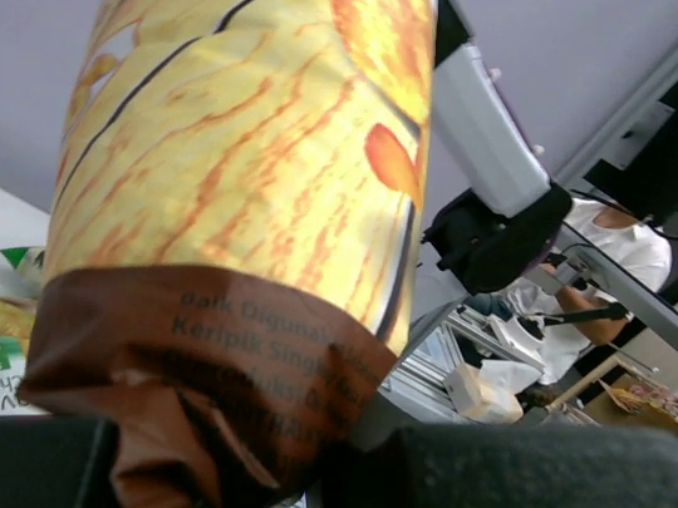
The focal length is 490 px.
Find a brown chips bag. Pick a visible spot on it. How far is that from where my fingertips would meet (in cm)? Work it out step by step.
Where the fingertips would meet: at (271, 335), depth: about 14.9 cm
Brown chips bag: at (224, 314), depth: about 6.4 cm
Forward = object depth - fingertip depth = 6.4 - 14.9 = -8.5 cm
Right of the fingertips: about -0.5 cm
Down from the fingertips: about -1.4 cm
Distance = sqrt(forward^2 + right^2 + down^2) = sqrt((-8.5)^2 + (-0.5)^2 + (-1.4)^2) = 8.6 cm
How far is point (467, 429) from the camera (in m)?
0.03
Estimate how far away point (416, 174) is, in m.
0.09
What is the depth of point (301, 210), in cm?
7.0
